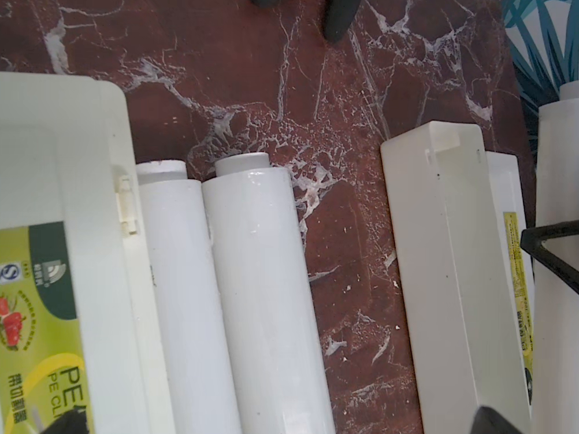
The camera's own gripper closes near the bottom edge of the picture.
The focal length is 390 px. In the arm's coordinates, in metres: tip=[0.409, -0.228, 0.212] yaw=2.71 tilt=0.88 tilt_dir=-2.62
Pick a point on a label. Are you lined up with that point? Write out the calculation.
Label: at (33, 332)
Where the gripper would land if lowered straight down: (146, 363)
Error right in the image ≈ -0.047 m
Error up in the image ≈ 0.016 m
Image right, in the arm's axes = (cos(yaw), sin(yaw)) = (cos(2.71), sin(2.71)) = (-0.908, 0.418)
Image up, in the arm's axes = (-sin(yaw), cos(yaw)) = (-0.418, -0.908)
Move = error right × image right + error up × image up = -0.047 × (-0.908, 0.418) + 0.016 × (-0.418, -0.908) = (0.036, -0.034) m
Target = tip + move = (0.409, -0.228) + (0.036, -0.034) = (0.445, -0.262) m
Distance to move = √(0.036² + (-0.034)²) = 0.050 m
Lined up (within 0.02 m)? 0.050 ≥ 0.02, so no
